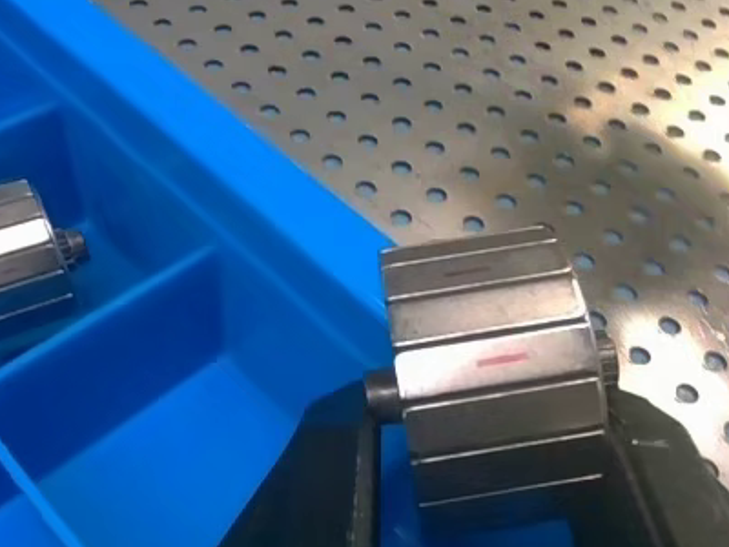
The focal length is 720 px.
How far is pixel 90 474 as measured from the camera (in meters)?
0.148

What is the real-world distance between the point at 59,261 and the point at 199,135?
42 mm

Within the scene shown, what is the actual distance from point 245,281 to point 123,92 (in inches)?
1.72

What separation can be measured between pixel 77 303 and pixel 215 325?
0.031 m

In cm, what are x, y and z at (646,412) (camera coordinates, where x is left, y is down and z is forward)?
(-3.3, 1.6, 8.2)

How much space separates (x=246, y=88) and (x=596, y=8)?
0.156 metres

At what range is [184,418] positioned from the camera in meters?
0.158

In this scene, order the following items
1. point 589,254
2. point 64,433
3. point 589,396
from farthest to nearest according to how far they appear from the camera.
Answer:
1. point 589,254
2. point 64,433
3. point 589,396

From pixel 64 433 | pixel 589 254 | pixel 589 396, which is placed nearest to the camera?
pixel 589 396

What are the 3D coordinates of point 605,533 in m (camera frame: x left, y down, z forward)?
(-0.026, 0.028, 0.075)

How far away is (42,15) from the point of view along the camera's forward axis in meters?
0.157

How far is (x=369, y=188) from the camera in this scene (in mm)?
229

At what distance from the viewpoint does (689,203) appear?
239 mm

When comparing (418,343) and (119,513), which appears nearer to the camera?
(418,343)

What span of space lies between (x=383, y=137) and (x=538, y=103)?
63mm

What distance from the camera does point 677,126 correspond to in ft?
0.868

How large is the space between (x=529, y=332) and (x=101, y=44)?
114mm

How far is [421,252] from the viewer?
94 millimetres

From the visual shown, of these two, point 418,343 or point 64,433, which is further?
point 64,433

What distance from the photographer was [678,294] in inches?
8.30

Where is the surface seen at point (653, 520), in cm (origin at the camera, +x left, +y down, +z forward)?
(-2.7, 2.3, 6.5)

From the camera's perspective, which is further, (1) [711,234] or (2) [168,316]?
(1) [711,234]

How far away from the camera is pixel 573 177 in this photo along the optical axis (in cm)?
24.0
